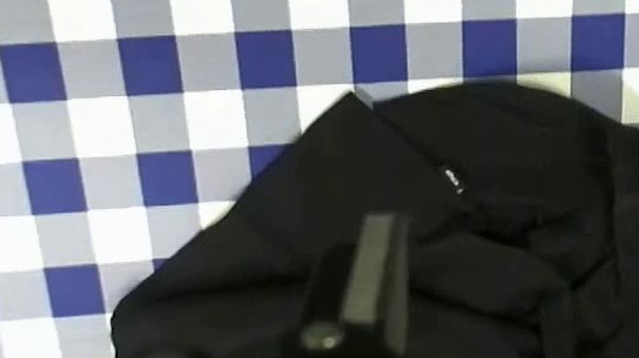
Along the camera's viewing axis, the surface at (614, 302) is 69.9 centimeters out.
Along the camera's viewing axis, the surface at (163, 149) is 68.5 centimeters out.
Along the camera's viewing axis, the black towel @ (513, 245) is 68.2 centimeters out.
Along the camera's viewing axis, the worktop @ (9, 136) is 68.8 centimeters out.
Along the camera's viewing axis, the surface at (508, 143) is 65.3 centimeters out.
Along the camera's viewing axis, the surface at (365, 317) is 12.5 centimeters out.
